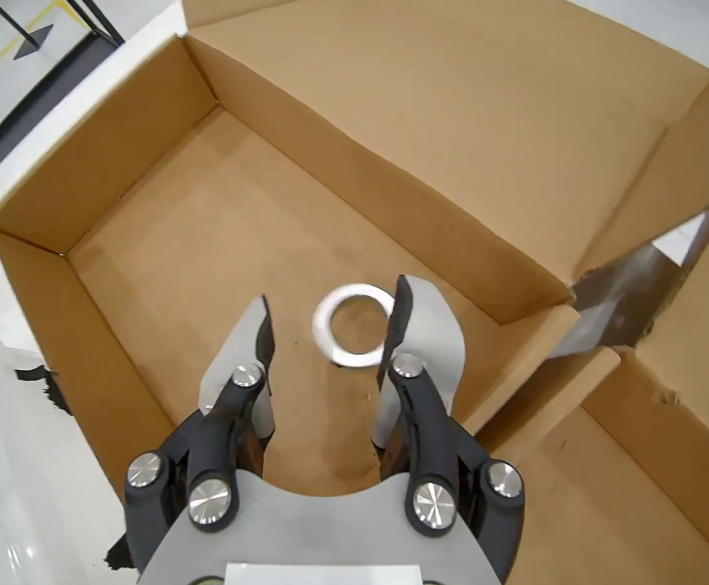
Along the viewing direction, how far away is point <625, 221>? Measure in millimeters. Reply in plain English.

That's 137 mm.

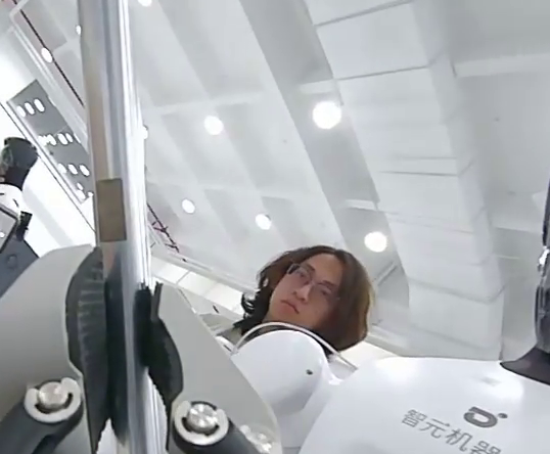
Along the viewing direction, how far away is the long silver metal rod at <111, 155>? Measure in millimeters. Reply in plain English.

That's 114 mm.

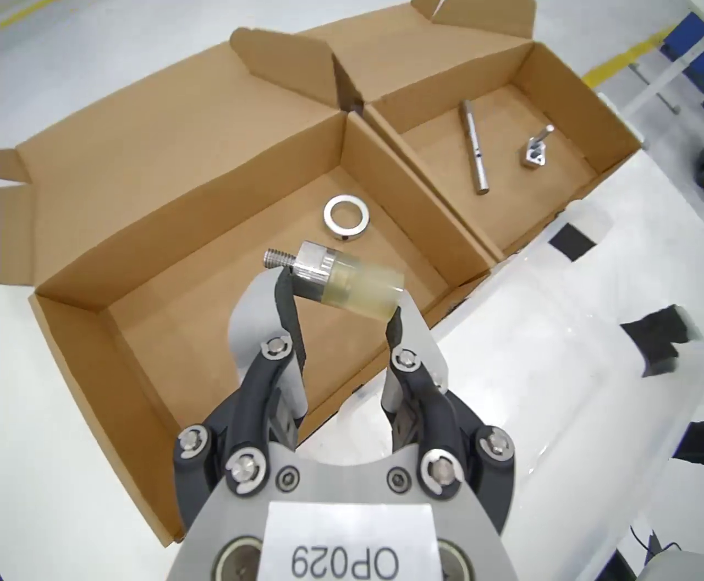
Along the viewing direction, how far away is the small metal bracket at <533, 153>? Measure in millimeters. Reply in plain English.

That's 339 mm.

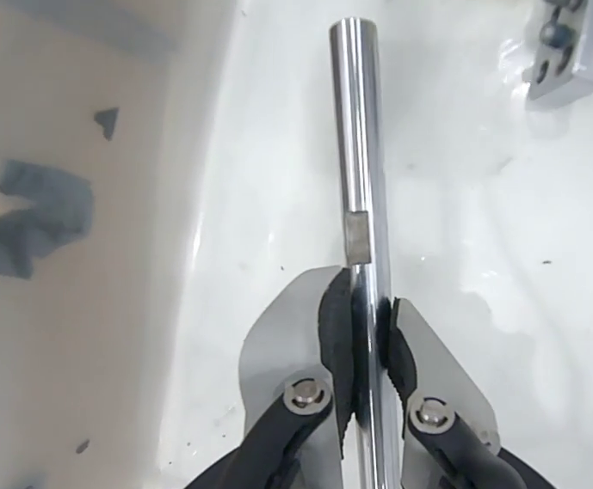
Along the viewing direction, how far away is point <275, 124>? Measure in millimeters. Reply in plain English.

That's 152 mm.

